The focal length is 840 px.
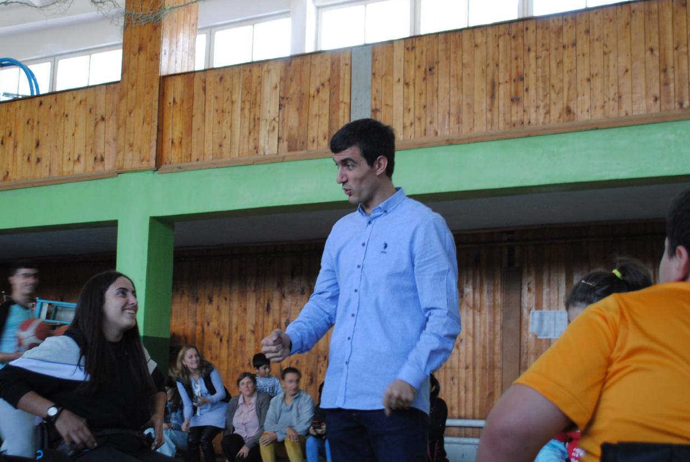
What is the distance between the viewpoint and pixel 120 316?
3.57 meters

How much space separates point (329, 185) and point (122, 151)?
2.54 metres

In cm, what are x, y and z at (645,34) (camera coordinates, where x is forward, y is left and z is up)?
(736, -256, 168)

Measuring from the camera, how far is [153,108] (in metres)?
9.11

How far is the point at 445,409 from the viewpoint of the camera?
7828mm

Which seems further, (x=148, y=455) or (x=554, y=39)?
(x=554, y=39)

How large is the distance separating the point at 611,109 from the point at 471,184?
1336 mm

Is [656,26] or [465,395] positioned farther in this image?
[465,395]

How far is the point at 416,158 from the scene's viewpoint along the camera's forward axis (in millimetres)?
7930

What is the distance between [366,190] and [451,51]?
17.1ft

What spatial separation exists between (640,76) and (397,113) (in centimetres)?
218

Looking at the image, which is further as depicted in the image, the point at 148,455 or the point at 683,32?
the point at 683,32

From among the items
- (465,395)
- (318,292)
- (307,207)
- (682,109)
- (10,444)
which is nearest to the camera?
(318,292)

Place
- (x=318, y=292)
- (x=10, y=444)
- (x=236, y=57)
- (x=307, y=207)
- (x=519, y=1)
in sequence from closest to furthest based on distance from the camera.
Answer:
(x=318, y=292) < (x=10, y=444) < (x=307, y=207) < (x=519, y=1) < (x=236, y=57)

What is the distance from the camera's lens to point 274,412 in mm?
8547

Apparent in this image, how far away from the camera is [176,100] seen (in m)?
9.14

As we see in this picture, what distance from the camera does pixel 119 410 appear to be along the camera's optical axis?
132 inches

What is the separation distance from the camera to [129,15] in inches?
369

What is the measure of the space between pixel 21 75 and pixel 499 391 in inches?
435

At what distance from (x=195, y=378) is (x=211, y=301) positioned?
2.45 m

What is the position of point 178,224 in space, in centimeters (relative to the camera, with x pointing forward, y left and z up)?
(1035, 206, 9)

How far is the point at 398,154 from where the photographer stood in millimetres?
7988

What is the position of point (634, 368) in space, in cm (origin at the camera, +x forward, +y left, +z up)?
(145, -49, -23)
